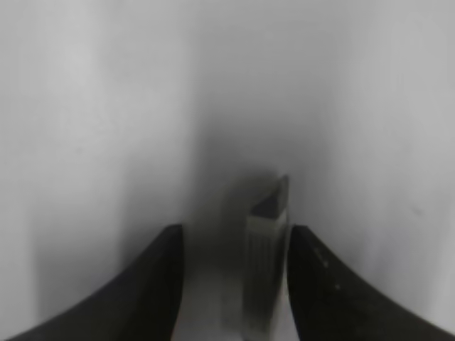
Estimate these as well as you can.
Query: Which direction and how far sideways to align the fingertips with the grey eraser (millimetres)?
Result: Right: 10 mm
